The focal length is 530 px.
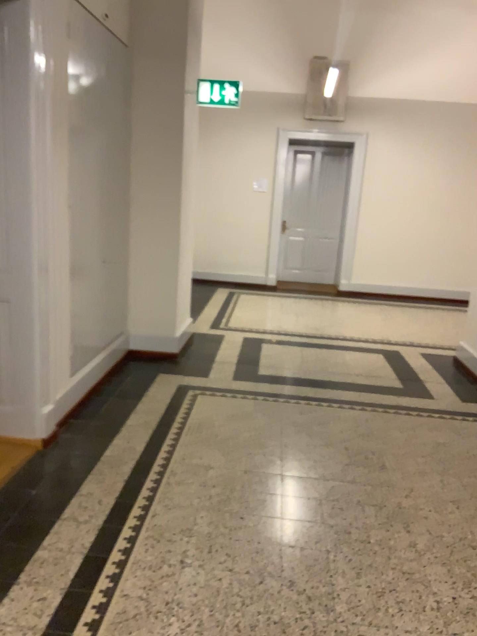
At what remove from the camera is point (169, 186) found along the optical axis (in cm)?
445

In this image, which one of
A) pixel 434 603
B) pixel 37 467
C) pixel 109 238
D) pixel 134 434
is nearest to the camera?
pixel 434 603

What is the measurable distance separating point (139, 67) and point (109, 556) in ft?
11.8

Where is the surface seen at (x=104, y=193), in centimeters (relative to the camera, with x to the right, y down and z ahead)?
(-95, -84, 381)

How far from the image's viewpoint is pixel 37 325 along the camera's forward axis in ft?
9.68

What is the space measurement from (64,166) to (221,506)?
197cm

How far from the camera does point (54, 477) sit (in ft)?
8.93

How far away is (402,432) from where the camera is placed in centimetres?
353

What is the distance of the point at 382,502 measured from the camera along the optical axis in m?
2.69

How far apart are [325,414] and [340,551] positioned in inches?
58.2

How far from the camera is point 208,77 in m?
4.86

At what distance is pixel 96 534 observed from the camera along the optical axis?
2301mm

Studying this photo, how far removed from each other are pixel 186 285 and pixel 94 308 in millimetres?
1281

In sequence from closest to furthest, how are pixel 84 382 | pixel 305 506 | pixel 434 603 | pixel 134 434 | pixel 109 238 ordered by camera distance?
pixel 434 603
pixel 305 506
pixel 134 434
pixel 84 382
pixel 109 238

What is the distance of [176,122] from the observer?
4.38 metres

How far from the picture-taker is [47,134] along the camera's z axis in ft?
9.02

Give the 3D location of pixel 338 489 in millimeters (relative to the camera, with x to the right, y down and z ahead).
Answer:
(522, 928, 2777)

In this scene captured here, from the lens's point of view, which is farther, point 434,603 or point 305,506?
point 305,506

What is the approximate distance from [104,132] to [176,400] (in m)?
1.94

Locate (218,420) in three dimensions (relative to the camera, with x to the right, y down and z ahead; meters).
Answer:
(-0.13, 0.72, 3.54)

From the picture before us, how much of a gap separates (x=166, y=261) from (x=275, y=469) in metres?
2.24

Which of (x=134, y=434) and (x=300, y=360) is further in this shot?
(x=300, y=360)

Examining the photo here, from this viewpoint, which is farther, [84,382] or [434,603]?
[84,382]
